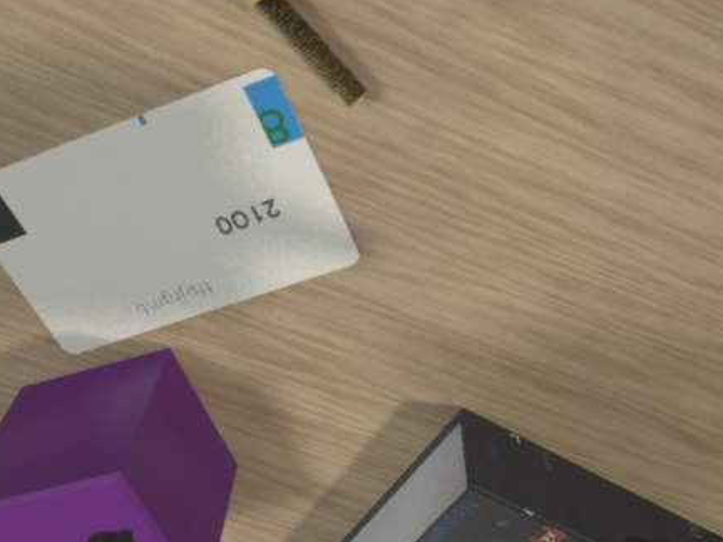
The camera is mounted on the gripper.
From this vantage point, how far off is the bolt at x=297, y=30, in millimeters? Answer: 156 mm
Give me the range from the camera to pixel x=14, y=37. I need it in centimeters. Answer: 16.7 cm
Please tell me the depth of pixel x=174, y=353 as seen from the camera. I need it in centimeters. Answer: 21.3 cm
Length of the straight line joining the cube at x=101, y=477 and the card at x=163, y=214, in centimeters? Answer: 6.1 cm
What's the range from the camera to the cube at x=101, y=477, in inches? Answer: 6.9 in
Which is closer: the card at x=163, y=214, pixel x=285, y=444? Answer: the card at x=163, y=214
